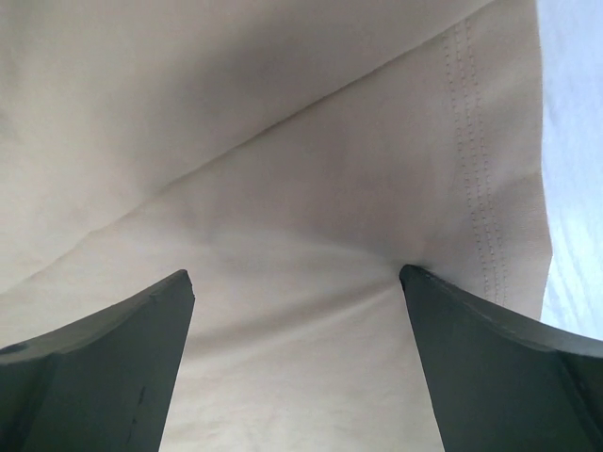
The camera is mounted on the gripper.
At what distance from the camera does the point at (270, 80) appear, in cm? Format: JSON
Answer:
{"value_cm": 14.1}
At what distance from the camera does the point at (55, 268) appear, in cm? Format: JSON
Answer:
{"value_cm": 20.1}
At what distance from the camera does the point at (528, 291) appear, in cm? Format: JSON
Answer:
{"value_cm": 14.6}
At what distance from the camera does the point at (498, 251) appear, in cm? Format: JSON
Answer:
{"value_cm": 14.4}
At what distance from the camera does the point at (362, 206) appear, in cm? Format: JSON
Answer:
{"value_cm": 16.0}
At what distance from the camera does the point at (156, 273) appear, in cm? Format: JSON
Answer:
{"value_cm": 19.4}
